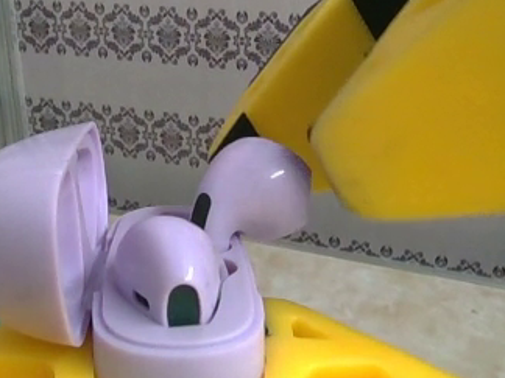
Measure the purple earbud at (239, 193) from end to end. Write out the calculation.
Real span ≈ 1.7 cm
Edge pixels: (195, 203), (309, 178)
Apparent span = √((309 - 195)² + (203 - 178)²) = 117 px
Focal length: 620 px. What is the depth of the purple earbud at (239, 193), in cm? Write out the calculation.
Distance = focal length · real span / apparent span = 620 · 1.7 / 117 = 9.0 cm
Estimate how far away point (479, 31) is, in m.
0.070
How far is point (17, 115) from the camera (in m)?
0.838
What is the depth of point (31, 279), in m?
0.064
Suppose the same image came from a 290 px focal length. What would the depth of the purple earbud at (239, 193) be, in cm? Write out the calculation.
Distance = focal length · real span / apparent span = 290 · 1.7 / 117 = 4.2 cm
